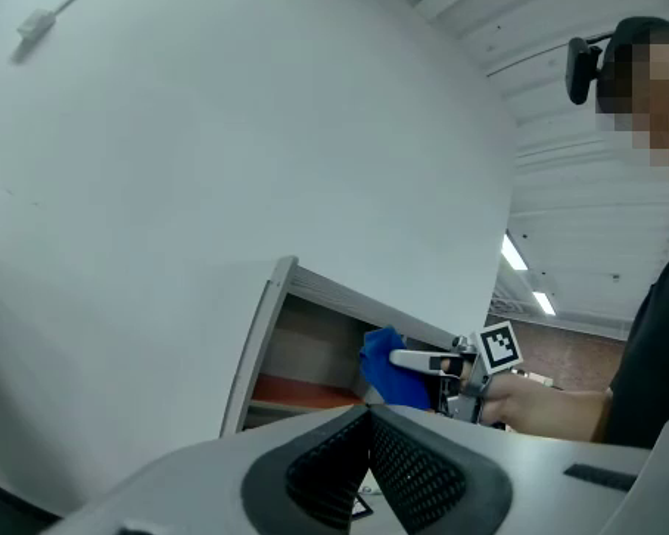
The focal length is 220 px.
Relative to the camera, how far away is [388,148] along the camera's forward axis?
0.641 metres

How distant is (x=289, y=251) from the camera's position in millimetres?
513

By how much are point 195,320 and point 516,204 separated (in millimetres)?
2698

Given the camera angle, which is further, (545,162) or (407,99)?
(545,162)

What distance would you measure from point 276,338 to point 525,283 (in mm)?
4472

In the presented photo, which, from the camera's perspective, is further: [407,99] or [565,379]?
[565,379]

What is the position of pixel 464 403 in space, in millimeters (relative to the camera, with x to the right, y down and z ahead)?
(177, 186, 239)

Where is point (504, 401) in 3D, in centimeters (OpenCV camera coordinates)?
(23.4, 18.4, 22.0)

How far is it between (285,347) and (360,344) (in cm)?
21.0

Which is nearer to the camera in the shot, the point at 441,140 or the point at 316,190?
the point at 316,190

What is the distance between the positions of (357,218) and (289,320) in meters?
0.312

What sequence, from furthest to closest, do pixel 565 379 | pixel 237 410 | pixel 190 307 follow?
pixel 565 379 > pixel 190 307 > pixel 237 410

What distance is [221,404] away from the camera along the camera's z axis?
42.4cm

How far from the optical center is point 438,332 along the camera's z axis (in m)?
0.709

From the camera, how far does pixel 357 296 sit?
565mm

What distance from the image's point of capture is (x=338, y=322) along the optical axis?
55.8cm

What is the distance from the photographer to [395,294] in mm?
643

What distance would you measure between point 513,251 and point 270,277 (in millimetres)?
2490

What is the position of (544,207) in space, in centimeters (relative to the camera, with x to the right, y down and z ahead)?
(204.6, -68.3, 163.8)

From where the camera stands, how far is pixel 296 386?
1.554 ft

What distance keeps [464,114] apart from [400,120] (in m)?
0.484

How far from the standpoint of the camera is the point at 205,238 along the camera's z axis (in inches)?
17.30

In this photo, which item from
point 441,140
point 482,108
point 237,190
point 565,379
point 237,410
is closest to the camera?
point 237,410
